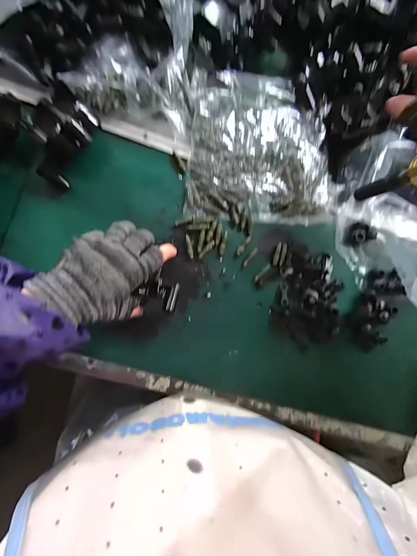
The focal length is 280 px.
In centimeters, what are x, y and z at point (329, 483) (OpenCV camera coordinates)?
(9.5, 16.0, 22.2)

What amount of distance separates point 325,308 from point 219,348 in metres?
0.15

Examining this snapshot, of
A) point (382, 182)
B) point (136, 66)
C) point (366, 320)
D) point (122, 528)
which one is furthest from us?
point (366, 320)

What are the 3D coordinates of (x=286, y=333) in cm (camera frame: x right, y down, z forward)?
(10.2, 7.2, 37.0)

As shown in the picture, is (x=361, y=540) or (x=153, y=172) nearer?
(x=361, y=540)

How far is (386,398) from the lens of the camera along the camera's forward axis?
38.5 cm

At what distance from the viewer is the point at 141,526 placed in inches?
7.31

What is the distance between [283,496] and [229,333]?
0.594ft

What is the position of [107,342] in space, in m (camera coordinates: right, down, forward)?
(-0.120, 0.076, 0.336)

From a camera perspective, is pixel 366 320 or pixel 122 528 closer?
pixel 122 528

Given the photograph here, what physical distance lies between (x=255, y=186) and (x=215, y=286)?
138mm

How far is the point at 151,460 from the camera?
0.23 metres

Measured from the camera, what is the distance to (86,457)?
23.5 centimetres

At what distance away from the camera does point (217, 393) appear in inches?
13.91

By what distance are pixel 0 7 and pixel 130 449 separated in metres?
0.44

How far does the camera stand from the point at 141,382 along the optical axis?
0.34m

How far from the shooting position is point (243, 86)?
0.39 meters

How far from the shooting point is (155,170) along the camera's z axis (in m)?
0.36

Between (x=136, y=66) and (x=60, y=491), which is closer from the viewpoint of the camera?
(x=60, y=491)

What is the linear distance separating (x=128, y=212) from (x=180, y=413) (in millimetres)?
240

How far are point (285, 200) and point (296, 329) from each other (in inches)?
6.64

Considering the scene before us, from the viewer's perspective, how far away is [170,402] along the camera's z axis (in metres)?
0.30

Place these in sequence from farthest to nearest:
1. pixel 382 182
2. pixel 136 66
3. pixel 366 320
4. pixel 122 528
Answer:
1. pixel 366 320
2. pixel 136 66
3. pixel 382 182
4. pixel 122 528
